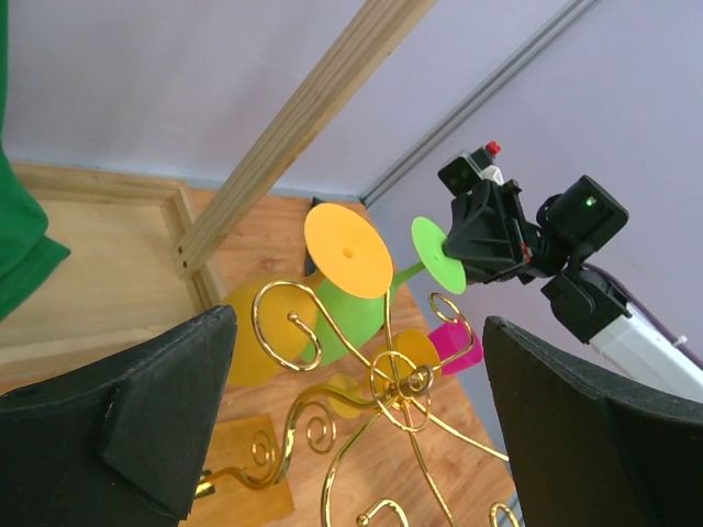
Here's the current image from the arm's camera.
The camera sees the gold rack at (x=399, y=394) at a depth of 284 mm.
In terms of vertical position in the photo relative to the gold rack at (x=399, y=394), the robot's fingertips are further up.
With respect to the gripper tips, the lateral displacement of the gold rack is 27 mm right.
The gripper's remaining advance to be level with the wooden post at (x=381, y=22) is 313 mm.
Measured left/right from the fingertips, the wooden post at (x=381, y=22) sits 14 mm right.
